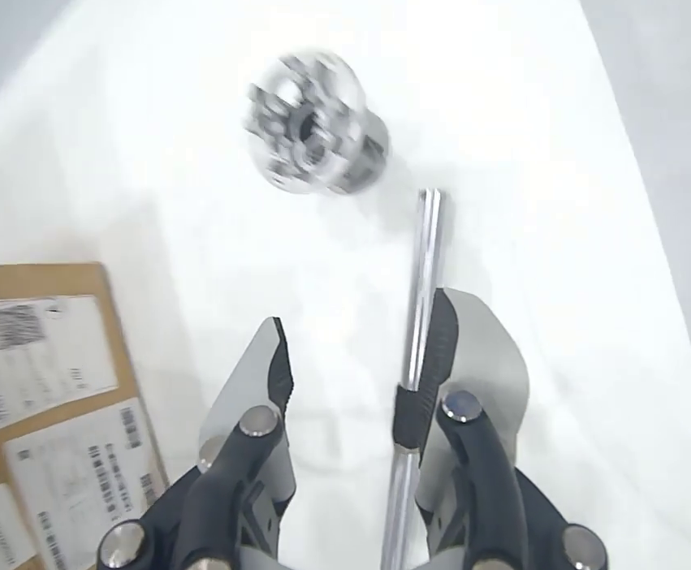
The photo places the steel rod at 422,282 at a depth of 213 mm.
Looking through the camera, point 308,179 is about 175 mm away.
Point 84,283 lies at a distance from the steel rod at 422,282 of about 264 mm.
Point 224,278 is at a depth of 278 mm.
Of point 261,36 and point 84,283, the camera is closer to point 261,36.
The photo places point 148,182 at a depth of 301 mm.
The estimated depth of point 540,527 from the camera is 66 mm.
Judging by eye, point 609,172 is 175 mm from the camera.
